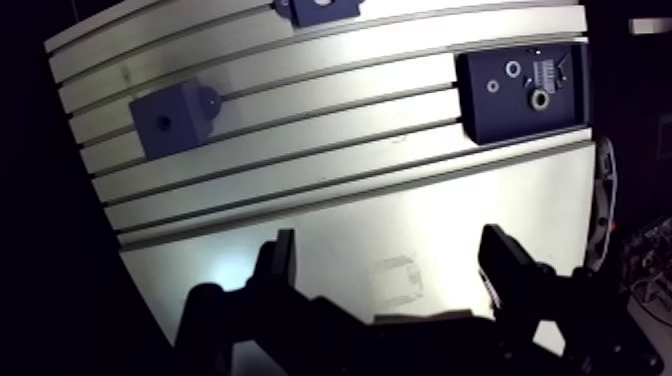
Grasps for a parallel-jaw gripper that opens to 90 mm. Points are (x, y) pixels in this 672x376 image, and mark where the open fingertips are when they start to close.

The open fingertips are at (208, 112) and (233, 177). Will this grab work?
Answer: No

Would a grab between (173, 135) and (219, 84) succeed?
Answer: No

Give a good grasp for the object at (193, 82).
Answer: [[168, 82], [206, 142]]

